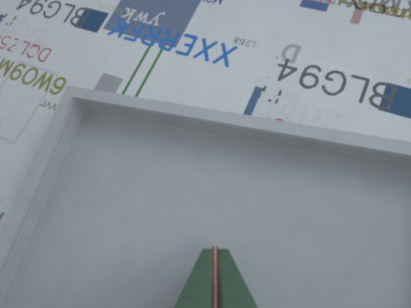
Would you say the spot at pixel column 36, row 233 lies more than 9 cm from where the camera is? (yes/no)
yes
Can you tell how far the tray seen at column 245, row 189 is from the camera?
approx. 16.5 cm
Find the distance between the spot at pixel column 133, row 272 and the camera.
approx. 16.2 cm
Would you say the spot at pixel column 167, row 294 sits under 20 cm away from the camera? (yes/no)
yes
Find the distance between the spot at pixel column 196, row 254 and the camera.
approx. 15.9 cm
